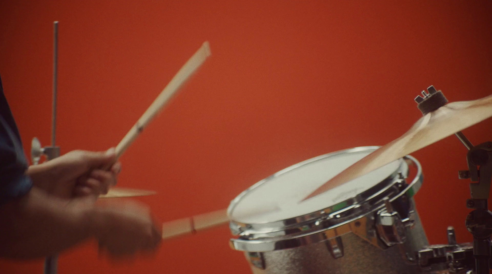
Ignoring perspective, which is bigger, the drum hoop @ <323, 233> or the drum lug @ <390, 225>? The drum hoop
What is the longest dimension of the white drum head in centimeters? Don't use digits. Thirty-two centimetres
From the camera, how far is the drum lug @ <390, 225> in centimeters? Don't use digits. Eighty-two centimetres
